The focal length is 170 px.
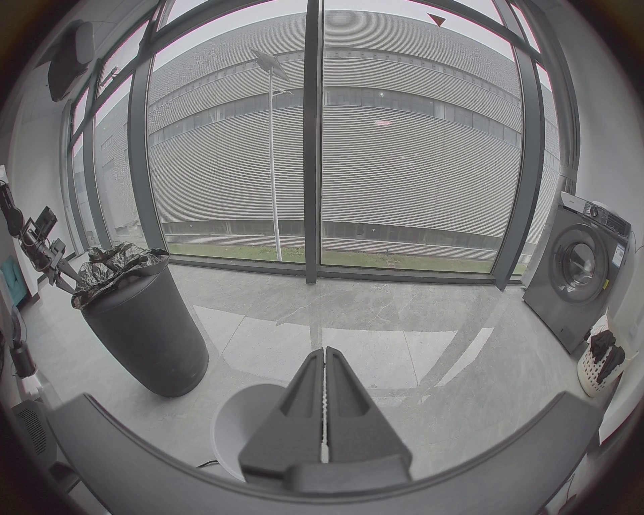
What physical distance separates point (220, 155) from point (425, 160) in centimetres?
55.3

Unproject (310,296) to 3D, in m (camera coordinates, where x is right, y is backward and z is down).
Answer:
(-0.027, -0.423, 0.095)

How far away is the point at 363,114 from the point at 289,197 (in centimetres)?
28.1

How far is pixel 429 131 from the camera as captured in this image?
0.32 meters

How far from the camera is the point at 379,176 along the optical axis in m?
0.39

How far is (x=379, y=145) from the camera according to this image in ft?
1.17

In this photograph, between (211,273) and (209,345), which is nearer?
(209,345)

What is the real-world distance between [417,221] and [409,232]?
0.04 m

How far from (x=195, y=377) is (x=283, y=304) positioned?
0.783 ft

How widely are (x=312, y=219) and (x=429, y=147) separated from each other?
346mm

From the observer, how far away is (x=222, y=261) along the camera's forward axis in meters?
0.54

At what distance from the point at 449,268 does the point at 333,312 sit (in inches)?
15.87

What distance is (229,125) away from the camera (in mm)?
366

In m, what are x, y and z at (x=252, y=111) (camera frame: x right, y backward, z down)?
(-0.180, -0.346, -0.383)

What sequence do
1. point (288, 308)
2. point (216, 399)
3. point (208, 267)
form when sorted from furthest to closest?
point (208, 267) → point (288, 308) → point (216, 399)

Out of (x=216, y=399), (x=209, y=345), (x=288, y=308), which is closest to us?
(x=216, y=399)

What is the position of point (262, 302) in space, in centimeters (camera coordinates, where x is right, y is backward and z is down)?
(-14.1, -39.8, 10.7)

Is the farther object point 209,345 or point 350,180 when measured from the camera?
point 350,180

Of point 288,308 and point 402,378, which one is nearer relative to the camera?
point 402,378

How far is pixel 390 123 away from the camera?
0.33m

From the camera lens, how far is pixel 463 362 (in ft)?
0.76

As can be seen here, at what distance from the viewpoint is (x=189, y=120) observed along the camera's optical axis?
1.172ft

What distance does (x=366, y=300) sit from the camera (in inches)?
16.03
